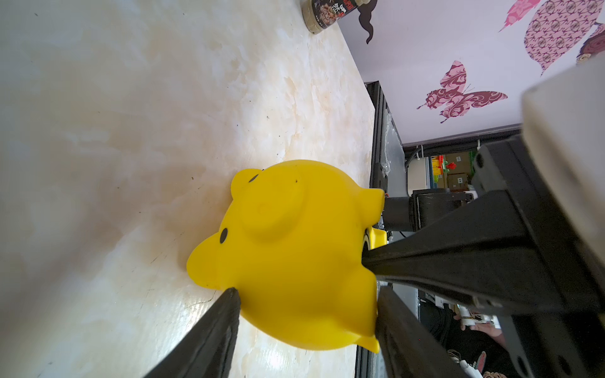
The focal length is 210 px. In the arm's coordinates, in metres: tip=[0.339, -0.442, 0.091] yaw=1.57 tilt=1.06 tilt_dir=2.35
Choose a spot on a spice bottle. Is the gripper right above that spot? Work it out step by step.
Spice bottle: at (330, 13)
Where the gripper would land: (304, 301)
Gap right in the picture ~ 0.119 m
Gap up in the picture ~ 0.281 m
Picture right, in the arm's axes = (cos(yaw), sin(yaw)) = (cos(1.57), sin(1.57)) = (0.001, 1.000)
Picture up, in the arm's axes = (-sin(yaw), cos(yaw)) = (-1.000, 0.001)
Move = gap right * picture right + gap up * picture up = 0.119 * (0.001, 1.000) + 0.281 * (-1.000, 0.001) = (-0.281, 0.119) m
New position = tip + move = (0.339, -0.442) + (-0.281, 0.119) = (0.058, -0.323) m
Distance to move = sqrt((-0.281)**2 + 0.119**2) = 0.305 m
Lined up (within 0.02 m)? 0.305 >= 0.02, so no
